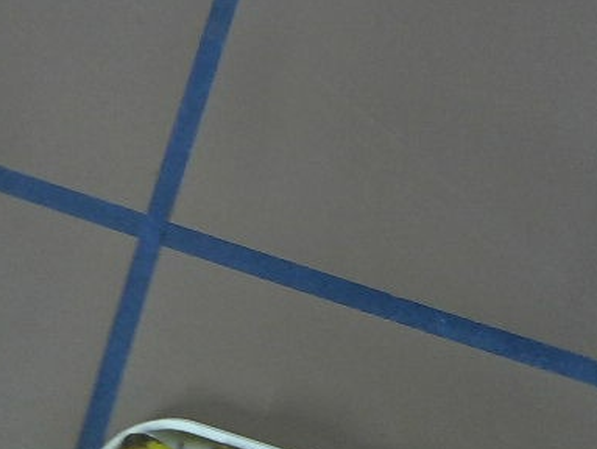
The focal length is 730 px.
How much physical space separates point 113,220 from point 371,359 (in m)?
0.117

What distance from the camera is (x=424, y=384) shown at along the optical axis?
28.5 cm

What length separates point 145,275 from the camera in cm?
29.4

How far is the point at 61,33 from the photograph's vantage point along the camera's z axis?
29.7 cm

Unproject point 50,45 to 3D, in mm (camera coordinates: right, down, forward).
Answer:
(-102, -74, 298)

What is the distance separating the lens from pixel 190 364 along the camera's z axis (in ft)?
0.959

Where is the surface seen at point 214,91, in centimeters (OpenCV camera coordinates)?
(-3.4, -5.4, 29.2)

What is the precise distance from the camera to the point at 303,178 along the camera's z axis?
28.9cm

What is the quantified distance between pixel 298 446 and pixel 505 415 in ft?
0.267

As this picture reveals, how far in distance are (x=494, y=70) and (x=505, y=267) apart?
0.255 feet

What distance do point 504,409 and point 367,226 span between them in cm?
8.8

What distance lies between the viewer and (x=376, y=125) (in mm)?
287

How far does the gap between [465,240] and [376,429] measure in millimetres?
81

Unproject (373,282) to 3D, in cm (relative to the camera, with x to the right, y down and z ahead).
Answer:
(3.0, 2.3, 28.7)

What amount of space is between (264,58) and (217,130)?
0.035m

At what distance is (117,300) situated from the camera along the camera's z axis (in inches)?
11.60

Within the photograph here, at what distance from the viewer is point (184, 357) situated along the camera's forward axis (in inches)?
11.51

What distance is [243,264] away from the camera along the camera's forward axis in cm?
29.1
